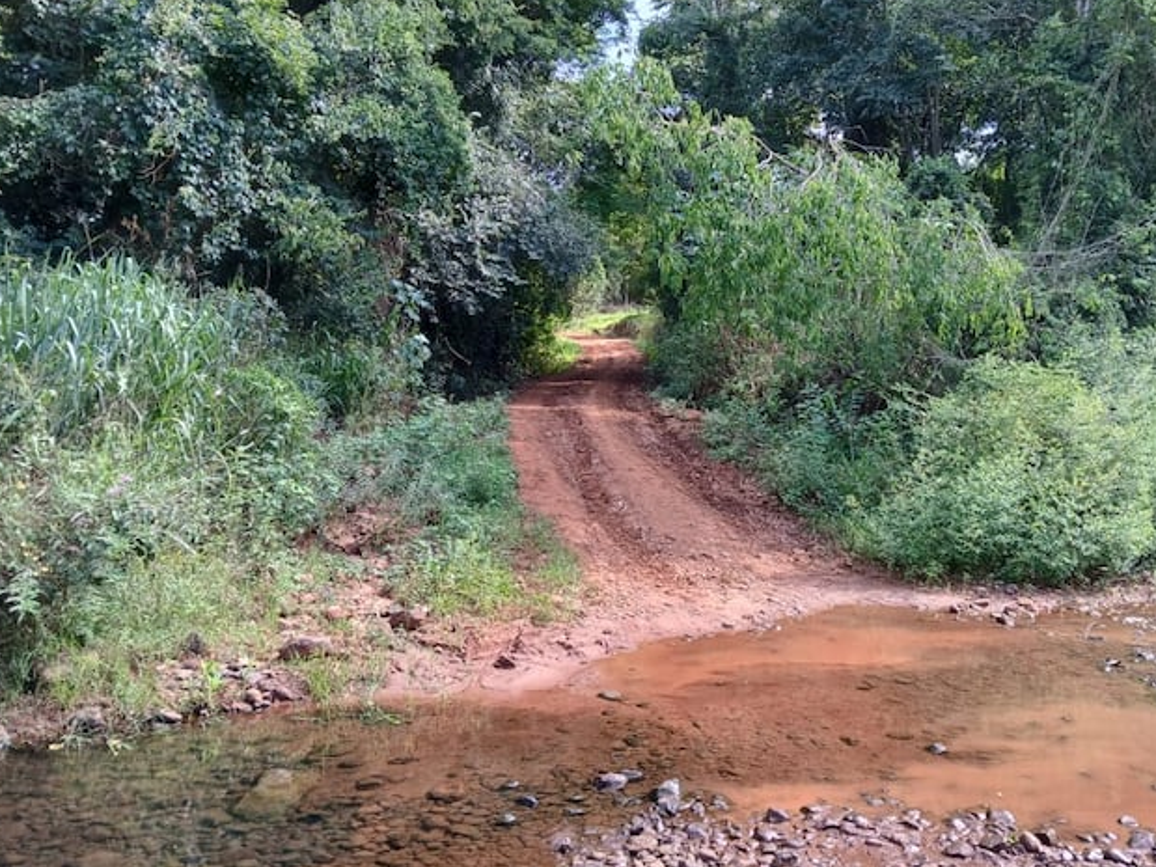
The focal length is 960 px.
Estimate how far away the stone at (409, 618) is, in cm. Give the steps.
Edge pixels: (386, 616), (427, 618)
Real size ≈ 30.4 cm
Size in the image = √((427 - 386)² + (618 - 616)²) = 41 px
Depth = focal length · real size / size in the image = 960 · 30.4 / 41 = 711.8 cm
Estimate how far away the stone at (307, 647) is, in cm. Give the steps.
Edge pixels: (277, 650), (331, 645)
Real size ≈ 36.0 cm
Size in the image = √((331 - 277)² + (650 - 645)²) = 54 px
Depth = focal length · real size / size in the image = 960 · 36.0 / 54 = 640.0 cm
